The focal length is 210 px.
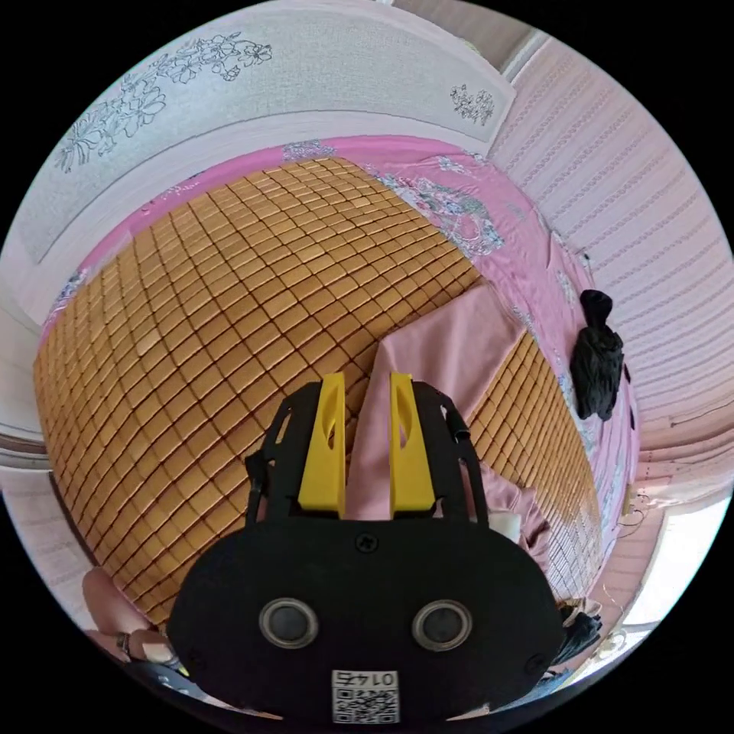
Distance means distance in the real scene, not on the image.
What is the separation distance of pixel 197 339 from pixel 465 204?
66.7 cm

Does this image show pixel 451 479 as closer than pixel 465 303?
Yes

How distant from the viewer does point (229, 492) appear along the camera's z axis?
17.1 cm

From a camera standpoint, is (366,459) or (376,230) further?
(376,230)

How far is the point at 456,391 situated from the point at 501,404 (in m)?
0.094

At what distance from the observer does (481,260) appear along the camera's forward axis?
1.223ft

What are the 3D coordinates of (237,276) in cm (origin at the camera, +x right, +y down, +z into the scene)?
(-16.0, -12.2, 22.8)

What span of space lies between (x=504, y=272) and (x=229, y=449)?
0.578 meters

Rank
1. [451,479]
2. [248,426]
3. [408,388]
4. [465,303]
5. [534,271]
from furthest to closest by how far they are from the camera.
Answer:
[534,271], [465,303], [248,426], [408,388], [451,479]

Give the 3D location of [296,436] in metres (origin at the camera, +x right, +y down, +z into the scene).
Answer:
(-0.026, 0.025, 0.079)

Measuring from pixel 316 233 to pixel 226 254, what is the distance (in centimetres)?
13.1

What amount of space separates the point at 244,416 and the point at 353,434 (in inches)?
4.50

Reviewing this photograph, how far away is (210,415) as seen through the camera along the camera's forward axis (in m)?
0.185

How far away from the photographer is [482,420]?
26.2cm

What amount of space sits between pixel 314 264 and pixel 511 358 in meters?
0.344

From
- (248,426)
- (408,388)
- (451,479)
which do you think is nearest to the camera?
(451,479)

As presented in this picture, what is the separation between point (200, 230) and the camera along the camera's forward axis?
0.227m

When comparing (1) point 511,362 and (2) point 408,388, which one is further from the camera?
(1) point 511,362

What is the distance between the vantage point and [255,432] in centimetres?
19.4

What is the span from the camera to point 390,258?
295 mm

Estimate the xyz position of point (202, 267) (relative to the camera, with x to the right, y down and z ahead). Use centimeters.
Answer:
(-21.5, -14.1, 21.8)

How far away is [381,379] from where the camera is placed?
0.229 metres

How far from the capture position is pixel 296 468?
2.67 inches
